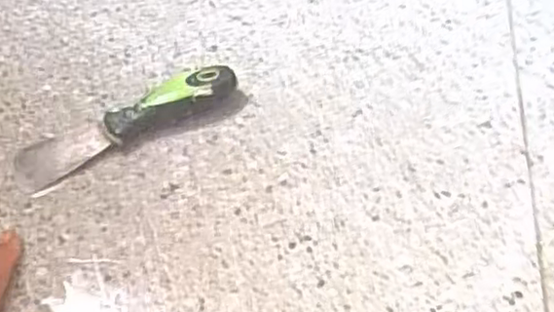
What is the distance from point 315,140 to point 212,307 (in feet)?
0.513

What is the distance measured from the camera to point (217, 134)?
535 mm

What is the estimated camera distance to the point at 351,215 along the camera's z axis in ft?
1.581

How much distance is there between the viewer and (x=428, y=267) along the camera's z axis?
45.5cm

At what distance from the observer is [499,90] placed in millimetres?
553

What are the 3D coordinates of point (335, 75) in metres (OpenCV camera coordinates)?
(0.049, -0.068, 0.574)

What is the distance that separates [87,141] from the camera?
529 mm

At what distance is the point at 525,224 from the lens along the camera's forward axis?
0.473 meters

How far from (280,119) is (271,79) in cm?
4.5

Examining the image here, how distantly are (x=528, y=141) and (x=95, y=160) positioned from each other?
33.1 centimetres

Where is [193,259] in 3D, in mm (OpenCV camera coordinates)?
(-57, 71, 465)

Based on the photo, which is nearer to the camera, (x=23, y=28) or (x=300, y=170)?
(x=300, y=170)

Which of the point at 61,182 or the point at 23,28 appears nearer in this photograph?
the point at 61,182

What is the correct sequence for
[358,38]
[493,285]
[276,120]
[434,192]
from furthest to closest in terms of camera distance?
1. [358,38]
2. [276,120]
3. [434,192]
4. [493,285]

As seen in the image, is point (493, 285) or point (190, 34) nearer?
point (493, 285)

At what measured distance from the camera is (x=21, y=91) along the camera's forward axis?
1.894 feet

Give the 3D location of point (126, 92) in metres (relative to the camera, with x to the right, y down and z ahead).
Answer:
(-0.127, -0.053, 0.570)

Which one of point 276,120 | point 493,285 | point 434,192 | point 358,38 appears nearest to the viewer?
point 493,285

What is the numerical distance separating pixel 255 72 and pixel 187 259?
0.613ft

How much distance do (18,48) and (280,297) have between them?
34.7 centimetres

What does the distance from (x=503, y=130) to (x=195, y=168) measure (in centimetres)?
24.0

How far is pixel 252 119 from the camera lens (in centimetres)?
54.4

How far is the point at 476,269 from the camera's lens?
45.1 centimetres
